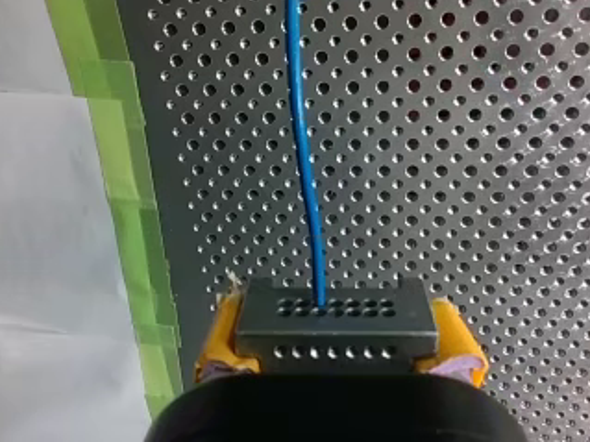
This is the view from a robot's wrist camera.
* **point <69, 330> distance from lens:** 55.4 cm
* **camera-nearest of point <67, 128> and point <404, 37>:** point <404, 37>
* **point <274, 23> compared to point <559, 398>, nearer:** point <274, 23>
* **direct distance point <274, 23>–point <502, 357>:** 32.0 cm
* **lens-to-point <502, 357> distance:** 45.7 cm
* **point <69, 330> to point <559, 398> dist:** 45.7 cm
* **point <80, 289> ↔ point <404, 37> distance:** 36.1 cm
